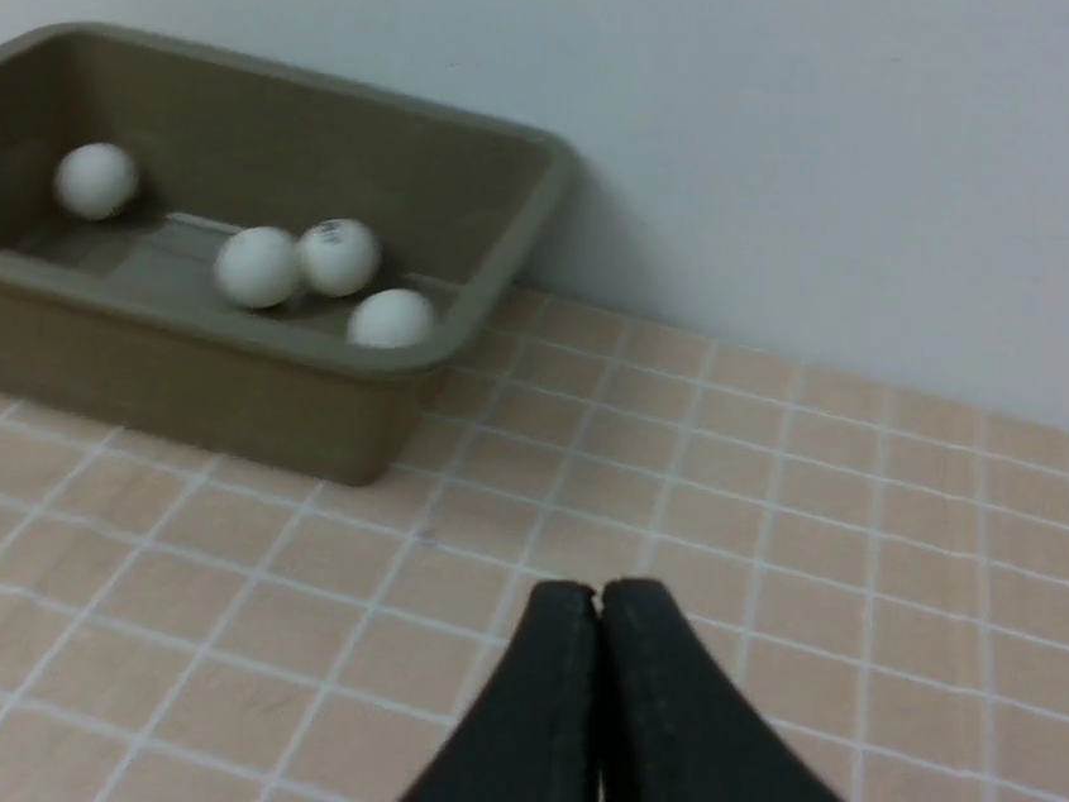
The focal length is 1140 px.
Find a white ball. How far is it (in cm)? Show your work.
Pixel: (95, 184)
Edge pixels: (96, 143), (96, 219)
Size in the image = 219 − 143 = 76 px
Actual size ≈ 4.0 cm
Depth = focal length × actual size ÷ size in the image = 1140 × 4.0 ÷ 76 = 60.0 cm
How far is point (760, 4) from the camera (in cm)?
53.0
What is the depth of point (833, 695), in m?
0.441
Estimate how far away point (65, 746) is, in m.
0.379
